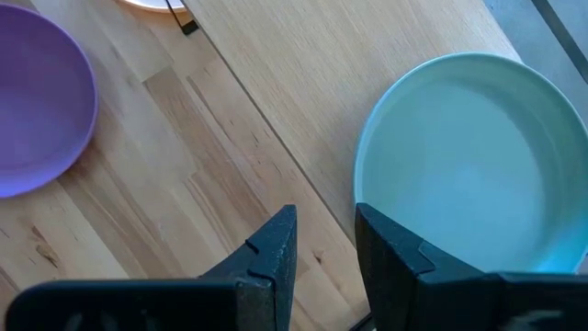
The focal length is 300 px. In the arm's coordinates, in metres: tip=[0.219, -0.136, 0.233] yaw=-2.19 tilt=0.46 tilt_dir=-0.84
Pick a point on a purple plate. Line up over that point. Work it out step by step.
Purple plate: pixel (48, 88)
Going straight down, the gripper lands at: (286, 199)
Error right in the image ≈ -0.262 m
Error up in the image ≈ 0.118 m
Image right, in the arm's axes = (cos(yaw), sin(yaw)) = (cos(-2.19), sin(-2.19)) = (-0.580, -0.814)
Image up, in the arm's axes = (-sin(yaw), cos(yaw)) = (0.814, -0.580)
Move = error right × image right + error up × image up = -0.262 × (-0.580, -0.814) + 0.118 × (0.814, -0.580) = (0.248, 0.145) m
Goal = tip + move = (0.219, -0.136) + (0.248, 0.145) = (0.467, 0.009) m
Length of the move = √(0.248² + 0.145²) = 0.287 m
Lined up already (within 0.02 m)? 0.287 ≥ 0.02, so no
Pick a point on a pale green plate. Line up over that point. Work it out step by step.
Pale green plate: pixel (472, 156)
Going straight down, the gripper lands at: (286, 199)
Error right in the image ≈ 0.132 m
Error up in the image ≈ 0.036 m
Image right, in the arm's axes = (cos(yaw), sin(yaw)) = (cos(-2.19), sin(-2.19)) = (-0.580, -0.814)
Image up, in the arm's axes = (-sin(yaw), cos(yaw)) = (0.814, -0.580)
Move = error right × image right + error up × image up = 0.132 × (-0.580, -0.814) + 0.036 × (0.814, -0.580) = (-0.047, -0.128) m
Goal = tip + move = (0.219, -0.136) + (-0.047, -0.128) = (0.172, -0.264) m
Length of the move = √((-0.047)² + (-0.128)²) = 0.136 m
Lined up already (within 0.02 m)? 0.136 ≥ 0.02, so no
